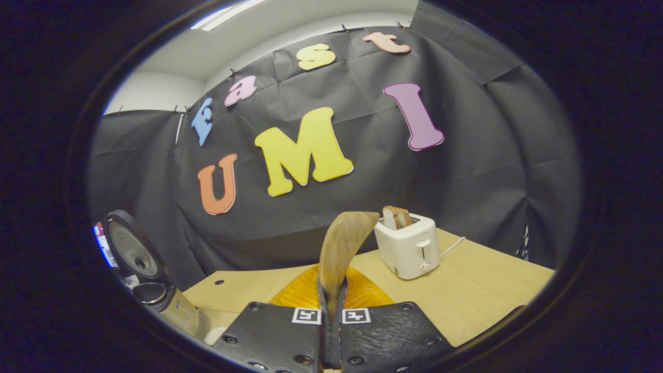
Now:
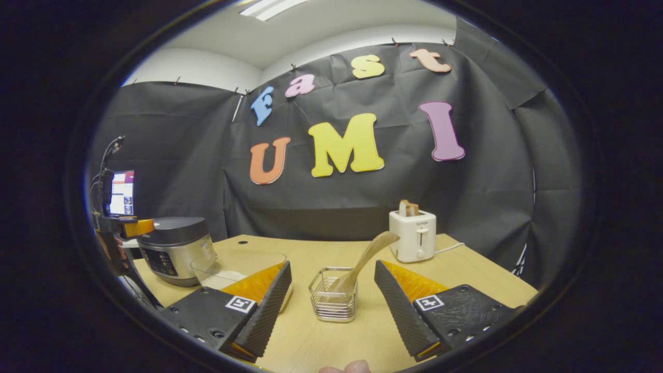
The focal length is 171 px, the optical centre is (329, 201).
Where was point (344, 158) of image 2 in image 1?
[303, 167]
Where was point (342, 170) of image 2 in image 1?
[303, 182]
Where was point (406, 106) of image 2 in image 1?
[367, 93]
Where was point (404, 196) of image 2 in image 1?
[385, 198]
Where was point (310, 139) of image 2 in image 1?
[259, 151]
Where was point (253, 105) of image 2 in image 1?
[193, 123]
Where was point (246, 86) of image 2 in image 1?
[186, 102]
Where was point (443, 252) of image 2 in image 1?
[447, 253]
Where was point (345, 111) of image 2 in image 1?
[294, 110]
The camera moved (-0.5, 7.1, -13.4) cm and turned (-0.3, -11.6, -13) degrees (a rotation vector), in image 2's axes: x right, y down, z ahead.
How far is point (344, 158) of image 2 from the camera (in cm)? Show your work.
Same point in image 1: (303, 167)
Lens distortion: too large to triangulate
Depth by eye ~ 75.5 cm
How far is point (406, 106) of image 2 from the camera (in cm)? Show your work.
Same point in image 1: (367, 93)
Lens distortion: too large to triangulate
Depth by eye ~ 60.4 cm
